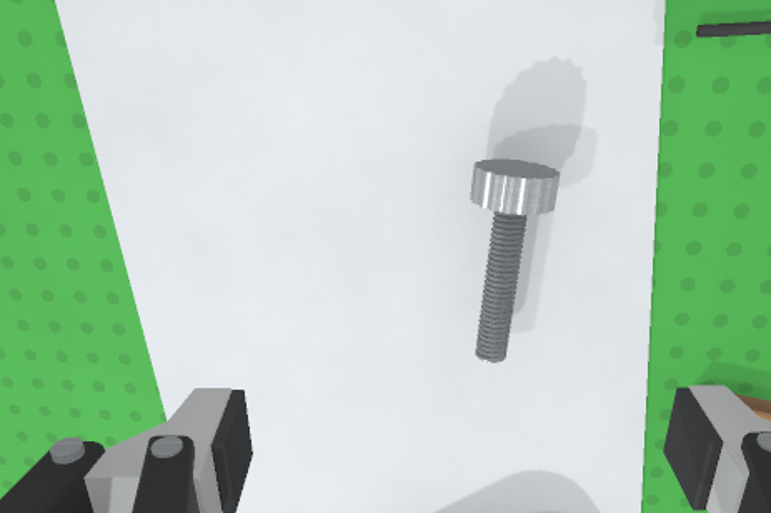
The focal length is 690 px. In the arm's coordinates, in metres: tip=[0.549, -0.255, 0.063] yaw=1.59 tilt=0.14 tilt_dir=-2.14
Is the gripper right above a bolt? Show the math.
Bolt: at (515, 199)
Spot straight below the gripper: (475, 215)
Error right in the picture ≈ 0.013 m
Error up in the picture ≈ 0.014 m
Picture right, in the arm's axes = (cos(yaw), sin(yaw)) = (cos(1.59), sin(1.59)) = (-0.019, 1.000)
Picture up, in the arm's axes = (-sin(yaw), cos(yaw)) = (-1.000, -0.019)
Move = error right × picture right + error up × picture up = 0.013 × (-0.019, 1.000) + 0.014 × (-1.000, -0.019) = (-0.014, 0.013) m
New position = tip + move = (0.549, -0.255) + (-0.014, 0.013) = (0.535, -0.242) m
Length of the move = √((-0.014)² + 0.013²) = 0.019 m
Lined up (within 0.02 m)? 0.019 < 0.02, so yes
